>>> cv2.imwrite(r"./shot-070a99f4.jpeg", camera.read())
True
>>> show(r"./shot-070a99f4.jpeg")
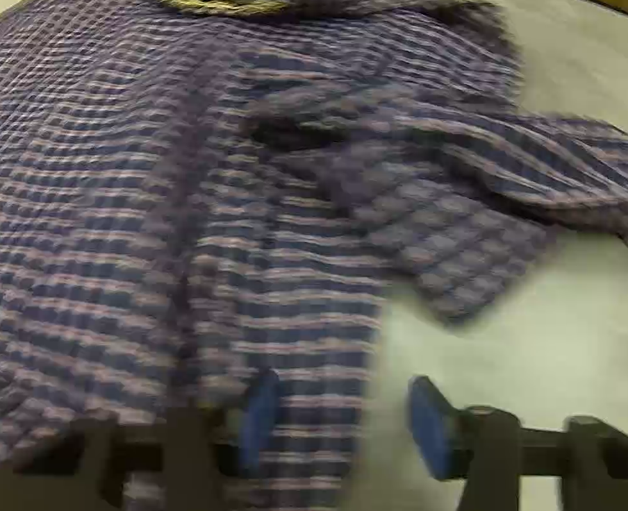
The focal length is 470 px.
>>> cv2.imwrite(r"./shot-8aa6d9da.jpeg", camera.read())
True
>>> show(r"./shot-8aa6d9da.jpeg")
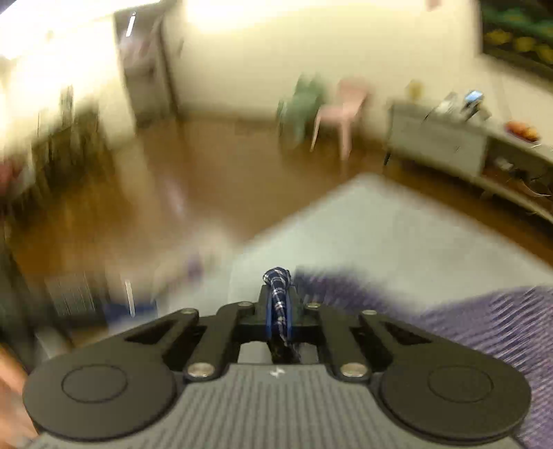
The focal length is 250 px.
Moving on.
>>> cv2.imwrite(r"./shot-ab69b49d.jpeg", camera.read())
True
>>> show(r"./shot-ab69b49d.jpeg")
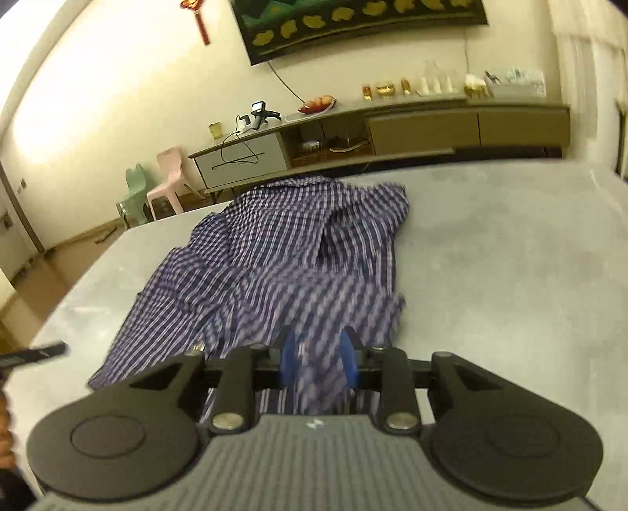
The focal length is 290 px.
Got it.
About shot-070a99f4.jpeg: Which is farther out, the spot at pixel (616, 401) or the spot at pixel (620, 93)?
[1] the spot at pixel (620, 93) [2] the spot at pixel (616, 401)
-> [1]
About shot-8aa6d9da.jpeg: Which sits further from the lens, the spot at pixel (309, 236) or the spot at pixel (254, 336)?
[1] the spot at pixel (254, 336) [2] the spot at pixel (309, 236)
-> [2]
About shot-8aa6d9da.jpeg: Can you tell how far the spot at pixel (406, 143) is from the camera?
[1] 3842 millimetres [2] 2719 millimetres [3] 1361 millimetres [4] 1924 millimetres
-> [3]
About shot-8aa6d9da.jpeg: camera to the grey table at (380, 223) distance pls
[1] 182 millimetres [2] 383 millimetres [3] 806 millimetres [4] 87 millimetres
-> [2]
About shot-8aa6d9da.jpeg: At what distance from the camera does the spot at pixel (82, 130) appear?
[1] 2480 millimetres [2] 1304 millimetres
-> [1]
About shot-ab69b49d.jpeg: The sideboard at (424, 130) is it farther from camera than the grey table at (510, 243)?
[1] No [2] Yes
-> [2]
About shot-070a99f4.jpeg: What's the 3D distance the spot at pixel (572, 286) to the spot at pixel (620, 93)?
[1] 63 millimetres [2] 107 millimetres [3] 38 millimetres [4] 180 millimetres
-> [4]
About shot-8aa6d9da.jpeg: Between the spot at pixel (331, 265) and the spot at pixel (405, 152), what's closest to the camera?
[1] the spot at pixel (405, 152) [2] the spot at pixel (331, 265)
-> [2]
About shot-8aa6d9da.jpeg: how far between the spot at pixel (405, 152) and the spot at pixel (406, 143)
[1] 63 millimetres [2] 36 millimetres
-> [1]
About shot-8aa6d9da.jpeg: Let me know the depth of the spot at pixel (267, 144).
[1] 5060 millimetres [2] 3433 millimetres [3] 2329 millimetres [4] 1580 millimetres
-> [3]
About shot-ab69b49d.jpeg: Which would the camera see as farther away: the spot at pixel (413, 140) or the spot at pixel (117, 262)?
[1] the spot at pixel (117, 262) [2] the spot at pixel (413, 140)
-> [2]
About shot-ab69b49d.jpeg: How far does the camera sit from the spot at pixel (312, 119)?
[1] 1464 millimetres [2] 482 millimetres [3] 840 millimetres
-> [1]
